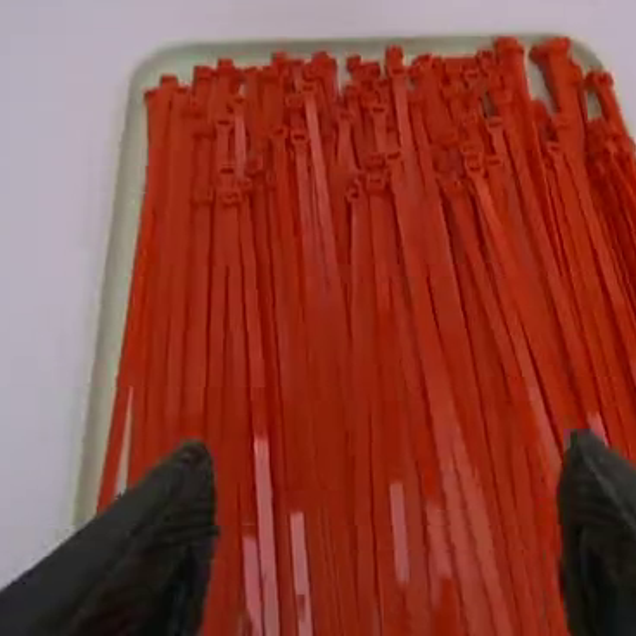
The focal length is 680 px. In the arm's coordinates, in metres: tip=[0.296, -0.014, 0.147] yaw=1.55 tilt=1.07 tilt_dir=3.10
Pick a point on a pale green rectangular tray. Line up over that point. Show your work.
Pale green rectangular tray: at (111, 324)
Where the gripper would land: (370, 606)
Offset right in the image ≈ -0.113 m
Offset up in the image ≈ 0.108 m
Image right, in the arm's axes = (cos(yaw), sin(yaw)) = (cos(1.55), sin(1.55)) = (0.021, 1.000)
Image up, in the arm's axes = (-sin(yaw), cos(yaw)) = (-1.000, 0.021)
Move = offset right × image right + offset up × image up = -0.113 × (0.021, 1.000) + 0.108 × (-1.000, 0.021) = (-0.110, -0.111) m
Goal = tip + move = (0.296, -0.014) + (-0.110, -0.111) = (0.186, -0.125) m
Distance to move = √((-0.110)² + (-0.111)²) = 0.156 m
Lined up to begin with (within 0.02 m)? 0.156 ≥ 0.02, so no
